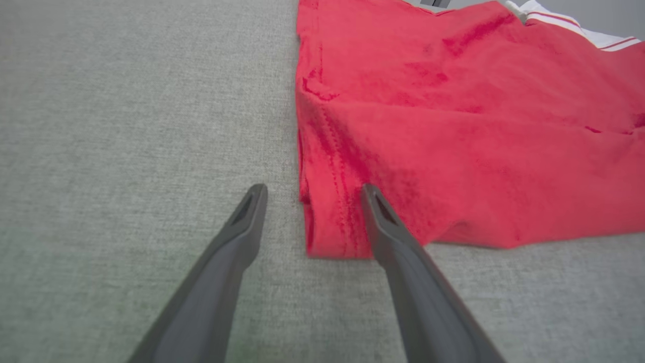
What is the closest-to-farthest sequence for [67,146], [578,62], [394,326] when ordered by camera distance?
[394,326] → [67,146] → [578,62]

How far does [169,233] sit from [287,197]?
0.052 metres

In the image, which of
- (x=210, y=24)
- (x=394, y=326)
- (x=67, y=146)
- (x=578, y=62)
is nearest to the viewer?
(x=394, y=326)

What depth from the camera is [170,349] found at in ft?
0.166

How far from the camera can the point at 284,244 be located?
10.4cm

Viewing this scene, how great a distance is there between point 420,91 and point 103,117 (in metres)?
0.191

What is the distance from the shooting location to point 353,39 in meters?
0.192

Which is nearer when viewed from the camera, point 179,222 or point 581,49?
point 179,222

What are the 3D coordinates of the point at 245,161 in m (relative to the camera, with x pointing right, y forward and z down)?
(-0.038, 0.122, -0.007)

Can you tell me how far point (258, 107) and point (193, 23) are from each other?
0.107 m

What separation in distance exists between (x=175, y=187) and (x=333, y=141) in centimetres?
7.8

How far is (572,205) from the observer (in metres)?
0.125

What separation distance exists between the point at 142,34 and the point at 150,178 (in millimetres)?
126

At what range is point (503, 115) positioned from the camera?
6.49 inches

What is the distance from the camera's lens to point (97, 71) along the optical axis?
14.4cm

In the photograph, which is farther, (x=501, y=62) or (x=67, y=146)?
(x=501, y=62)

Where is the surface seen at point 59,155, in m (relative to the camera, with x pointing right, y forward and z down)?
(-0.128, 0.114, -0.010)

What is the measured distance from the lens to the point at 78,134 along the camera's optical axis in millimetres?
120

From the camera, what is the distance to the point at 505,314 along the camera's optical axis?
10.1cm

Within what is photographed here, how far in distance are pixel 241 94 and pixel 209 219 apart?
78 mm

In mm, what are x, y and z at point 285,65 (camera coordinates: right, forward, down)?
(-24, 164, -74)

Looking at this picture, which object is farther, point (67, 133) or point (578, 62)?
point (578, 62)

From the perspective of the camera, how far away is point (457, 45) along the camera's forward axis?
0.666 ft
